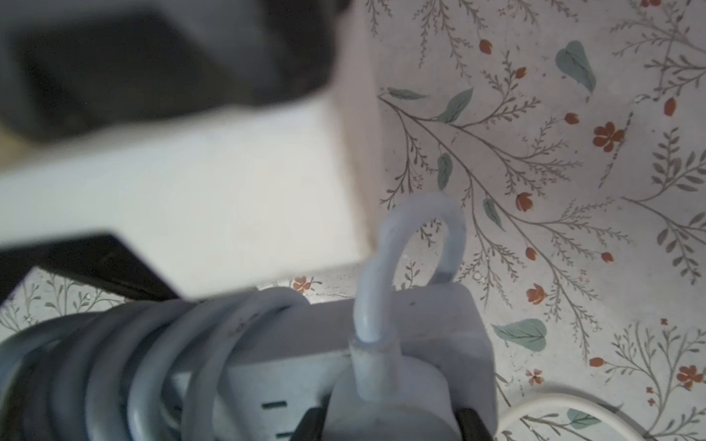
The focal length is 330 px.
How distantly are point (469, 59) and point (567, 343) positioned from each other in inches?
7.22

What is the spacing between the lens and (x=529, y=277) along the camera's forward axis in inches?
7.86

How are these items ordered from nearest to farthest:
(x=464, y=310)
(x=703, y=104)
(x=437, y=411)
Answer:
(x=437, y=411) < (x=464, y=310) < (x=703, y=104)

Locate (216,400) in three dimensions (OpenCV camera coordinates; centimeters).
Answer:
(-3.9, 4.9, 9.7)

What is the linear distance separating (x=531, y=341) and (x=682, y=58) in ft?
0.601

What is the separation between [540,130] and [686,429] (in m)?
0.192

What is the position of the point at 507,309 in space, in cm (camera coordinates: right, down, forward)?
(10.2, 5.5, 20.3)

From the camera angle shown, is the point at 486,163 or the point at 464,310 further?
the point at 486,163

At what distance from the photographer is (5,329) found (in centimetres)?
32.7

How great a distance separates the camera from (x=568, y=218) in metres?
0.194

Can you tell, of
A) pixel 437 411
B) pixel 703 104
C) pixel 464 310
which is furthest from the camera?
pixel 703 104

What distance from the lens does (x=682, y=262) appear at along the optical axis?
17.5 cm

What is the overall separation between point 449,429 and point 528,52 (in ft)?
0.713

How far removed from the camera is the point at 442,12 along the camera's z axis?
0.732 feet

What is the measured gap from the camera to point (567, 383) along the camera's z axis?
0.624ft

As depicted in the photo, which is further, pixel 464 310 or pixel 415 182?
pixel 415 182

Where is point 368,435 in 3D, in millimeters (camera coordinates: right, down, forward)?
(4, 47, 74)

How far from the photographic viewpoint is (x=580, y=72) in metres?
0.196

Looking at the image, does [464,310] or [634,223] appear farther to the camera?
[634,223]

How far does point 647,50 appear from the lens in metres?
0.186

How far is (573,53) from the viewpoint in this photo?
0.198 meters

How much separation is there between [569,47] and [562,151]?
60mm

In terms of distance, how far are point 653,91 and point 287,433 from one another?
256 millimetres
